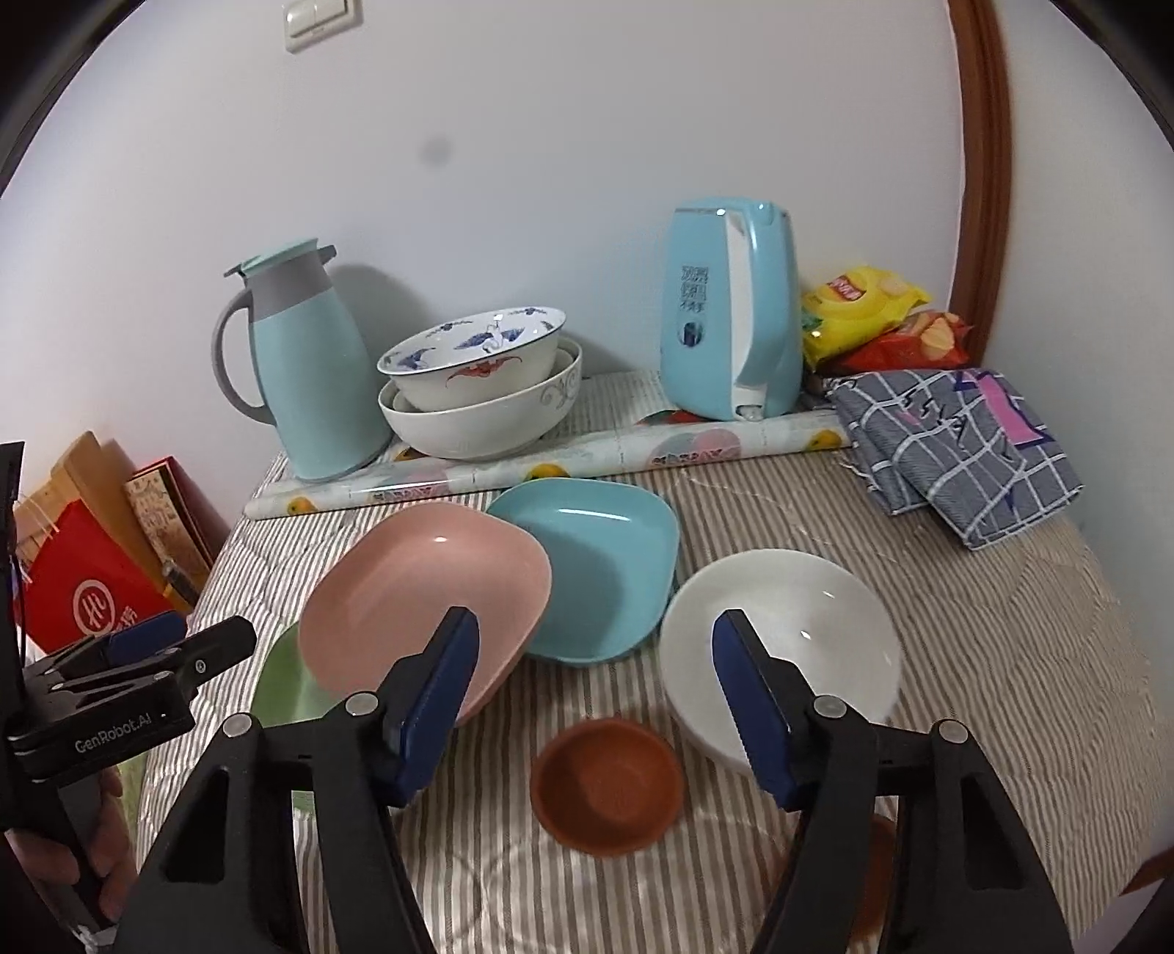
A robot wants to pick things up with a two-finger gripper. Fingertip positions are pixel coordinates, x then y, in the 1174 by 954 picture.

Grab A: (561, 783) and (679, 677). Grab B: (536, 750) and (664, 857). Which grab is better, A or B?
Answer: B

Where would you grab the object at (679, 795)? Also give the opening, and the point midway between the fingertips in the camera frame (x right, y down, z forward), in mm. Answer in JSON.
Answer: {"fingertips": [[527, 821], [689, 759]], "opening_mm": 90, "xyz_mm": [7, 149, 195]}

